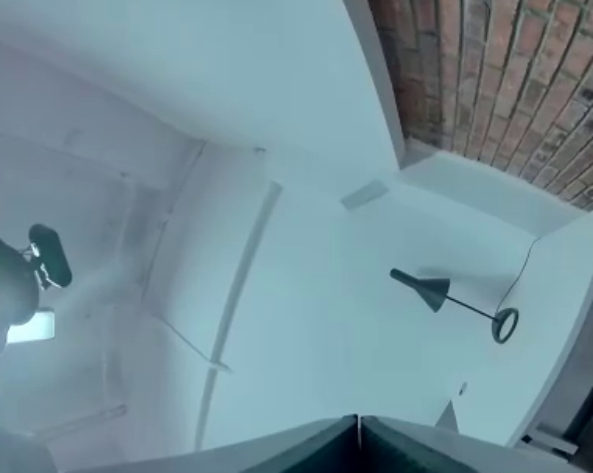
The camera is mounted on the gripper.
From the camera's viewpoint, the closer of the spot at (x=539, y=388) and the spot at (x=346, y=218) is the spot at (x=539, y=388).
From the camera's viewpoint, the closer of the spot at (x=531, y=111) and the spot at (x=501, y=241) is the spot at (x=531, y=111).
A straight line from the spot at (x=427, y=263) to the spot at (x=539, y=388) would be 69.7 cm long.
